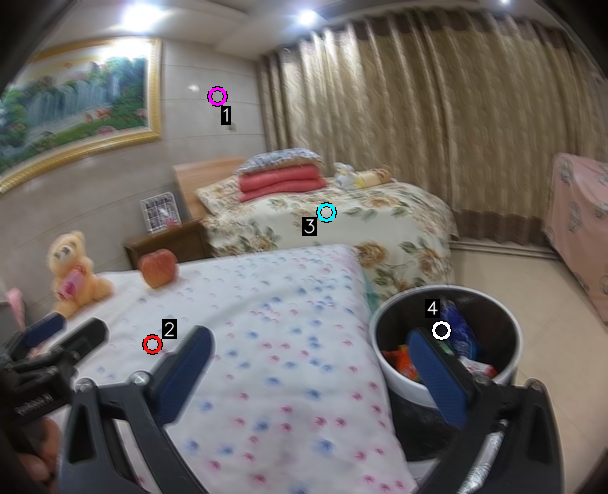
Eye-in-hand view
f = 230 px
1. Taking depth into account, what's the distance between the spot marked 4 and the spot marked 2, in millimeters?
423 millimeters
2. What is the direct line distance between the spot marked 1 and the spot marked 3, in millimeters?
1842 millimeters
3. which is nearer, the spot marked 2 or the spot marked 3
the spot marked 2
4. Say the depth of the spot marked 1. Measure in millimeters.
1758 millimeters
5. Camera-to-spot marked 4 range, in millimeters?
306 millimeters
